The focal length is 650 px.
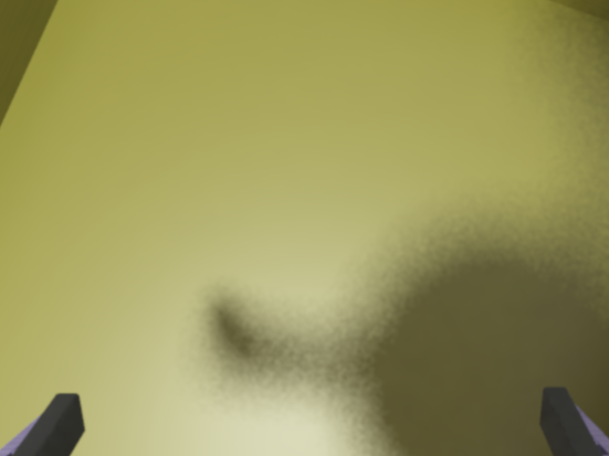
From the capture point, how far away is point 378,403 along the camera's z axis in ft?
0.717

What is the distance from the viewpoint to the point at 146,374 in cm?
23.4

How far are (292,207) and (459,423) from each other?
0.304ft

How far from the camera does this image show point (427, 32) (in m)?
0.225

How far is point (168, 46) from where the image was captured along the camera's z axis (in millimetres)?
242

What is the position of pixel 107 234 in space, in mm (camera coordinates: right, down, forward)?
(-70, 2, 240)

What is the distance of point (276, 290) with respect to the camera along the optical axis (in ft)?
0.747

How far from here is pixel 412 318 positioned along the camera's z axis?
0.219 meters

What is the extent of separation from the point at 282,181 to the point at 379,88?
0.047m

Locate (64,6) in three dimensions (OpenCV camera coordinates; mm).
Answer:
(-90, -84, 251)

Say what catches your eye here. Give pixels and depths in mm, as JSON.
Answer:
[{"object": "tray", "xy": [329, 208], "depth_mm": 227}]

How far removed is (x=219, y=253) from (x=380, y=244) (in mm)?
57

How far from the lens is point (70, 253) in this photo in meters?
0.242

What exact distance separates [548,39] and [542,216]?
0.062 m

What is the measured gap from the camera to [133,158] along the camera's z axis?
0.790 ft
